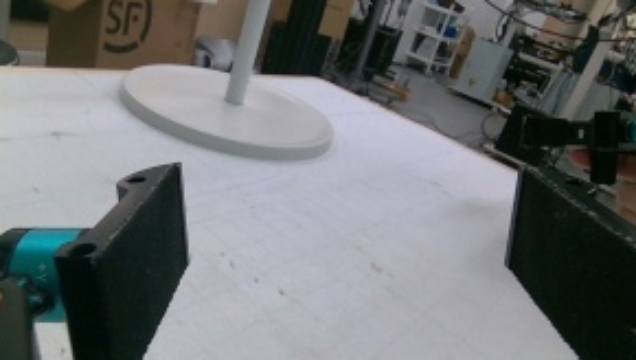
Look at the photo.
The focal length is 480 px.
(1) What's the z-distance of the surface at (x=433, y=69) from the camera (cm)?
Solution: 494.0 cm
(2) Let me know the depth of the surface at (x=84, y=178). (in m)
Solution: 0.284 m
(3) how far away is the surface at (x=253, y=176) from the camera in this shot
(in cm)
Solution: 36.2 cm
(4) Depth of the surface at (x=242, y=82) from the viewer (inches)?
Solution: 18.2 in
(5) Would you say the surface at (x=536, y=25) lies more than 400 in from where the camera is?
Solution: No
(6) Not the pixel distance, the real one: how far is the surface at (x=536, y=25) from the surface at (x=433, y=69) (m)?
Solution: 1.017 m
